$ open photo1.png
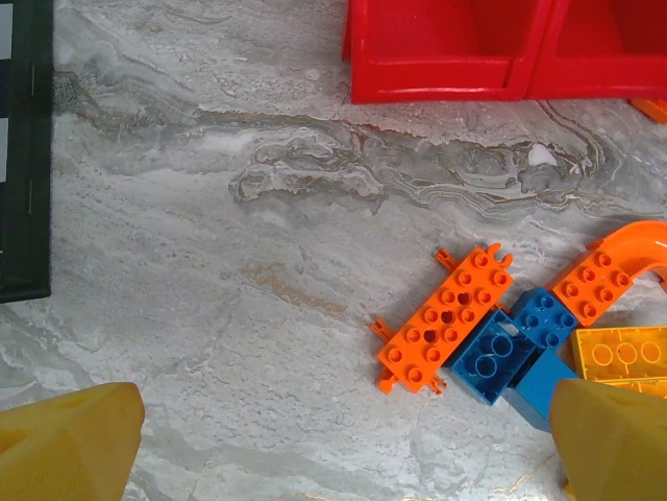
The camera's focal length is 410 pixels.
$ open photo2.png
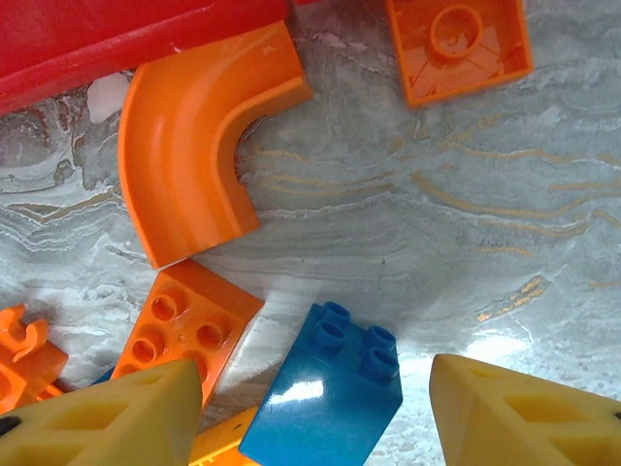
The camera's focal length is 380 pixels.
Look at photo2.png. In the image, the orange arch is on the left.
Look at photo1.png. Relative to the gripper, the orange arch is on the right.
